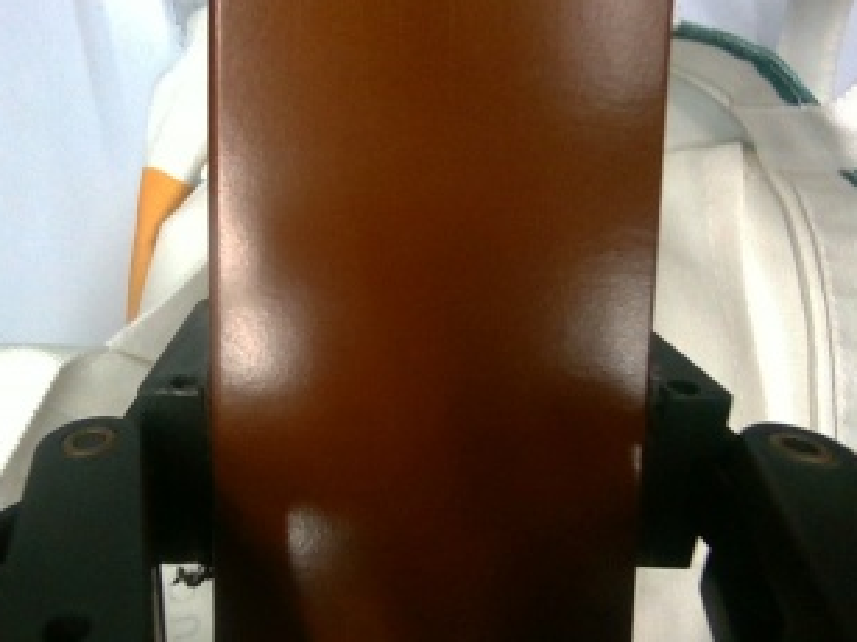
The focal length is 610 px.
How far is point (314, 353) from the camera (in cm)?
7.1
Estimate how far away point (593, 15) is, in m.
0.066
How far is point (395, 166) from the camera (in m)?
0.068
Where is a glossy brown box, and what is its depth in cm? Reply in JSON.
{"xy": [439, 99], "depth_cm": 6.7}
